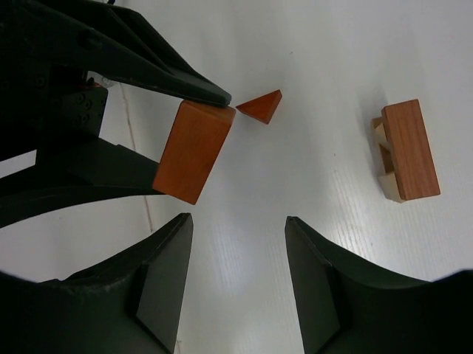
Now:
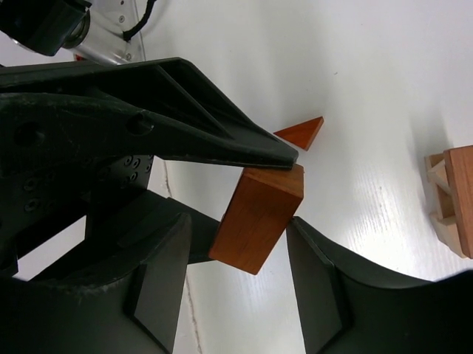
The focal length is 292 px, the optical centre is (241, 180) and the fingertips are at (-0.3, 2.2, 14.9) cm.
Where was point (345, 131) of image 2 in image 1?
[302, 104]
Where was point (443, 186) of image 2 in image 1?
[383, 144]
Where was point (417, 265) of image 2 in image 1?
[368, 223]
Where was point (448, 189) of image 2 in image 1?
[387, 144]
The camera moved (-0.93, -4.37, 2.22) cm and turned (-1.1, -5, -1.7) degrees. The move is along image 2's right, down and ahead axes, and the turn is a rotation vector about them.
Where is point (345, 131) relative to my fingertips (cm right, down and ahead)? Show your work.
Match in image 1: (302, 104)
Lens distortion: small
With the camera's turn undone = (302, 104) rotated by (1.1, 5, 1.7) degrees = (332, 98)
Parallax in y = 98 − 131 = -33 px
Pixels from centre = 98 − 180 = -82 px
Depth = (focal length × move down − pixels from centre × move ahead) / parallax = (292 × (-4.37) − (-82) × 2.22) / (-33) = (-1276.04 − (-182.04)) / (-33) = -1094 / (-33) = 33.2 cm
Right of the camera = (x − centre x) × depth / focal length = (345 − 241) × 33.2 / 292 = 11.8 cm
Down from the camera = (y − centre y) × depth / focal length = (131 − 180) × 33.2 / 292 = -5.6 cm
From the fingertips = (right, down, depth) − fingertips = (11.8, -5.6, 33.2) − (-0.3, 2.2, 14.9) = (12.1, -7.8, 18.3) cm
Between the fingers? no
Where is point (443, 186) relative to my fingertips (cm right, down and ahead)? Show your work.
Match in image 1: (383, 144)
Lens distortion: small
With the camera's turn undone = (383, 144) rotated by (1.1, 5, 1.7) degrees = (418, 141)
Parallax in y = 141 − 186 = -45 px
Pixels from centre = 141 − 180 = -39 px
Depth = (focal length × move down − pixels from centre × move ahead) / parallax = (292 × (-4.37) − (-39) × 2.22) / (-45) = (-1276.04 − (-86.58)) / (-45) = -1189.46 / (-45) = 26.4 cm
Right of the camera ≈ 18.5 cm
Down from the camera ≈ 0.6 cm
From the fingertips = (right, down, depth) − fingertips = (18.5, 0.6, 26.4) − (-0.3, 2.2, 14.9) = (18.8, -1.6, 11.5) cm
Between the fingers? no
